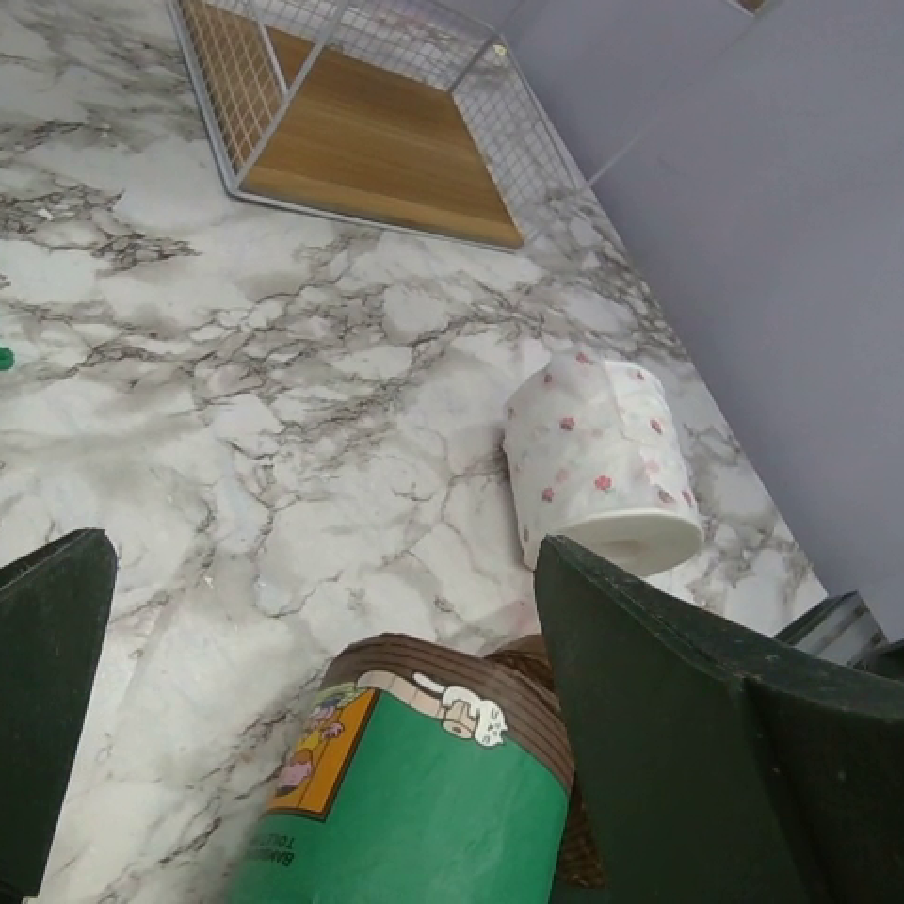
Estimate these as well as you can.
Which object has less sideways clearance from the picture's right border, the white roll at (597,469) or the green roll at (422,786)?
The white roll.
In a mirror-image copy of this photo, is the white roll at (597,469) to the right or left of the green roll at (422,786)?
Left.
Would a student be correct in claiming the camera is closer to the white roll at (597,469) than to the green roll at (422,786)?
No.
